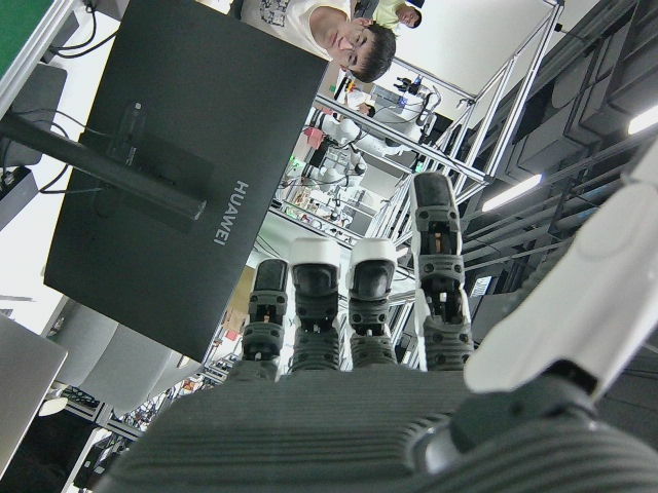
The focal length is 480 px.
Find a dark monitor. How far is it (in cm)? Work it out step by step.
Location: (204, 98)
Endpoints: (83, 134), (267, 210)
Size in the image = sqrt((267 - 83)**2 + (210 - 134)**2) = 199 px
True size ~ 31.4 cm
Distance = focal length * true size / size in the image = 480 * 31.4 / 199 = 75.7 cm
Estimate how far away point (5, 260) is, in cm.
87.9
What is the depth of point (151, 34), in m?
0.712
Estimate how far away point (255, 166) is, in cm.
72.8
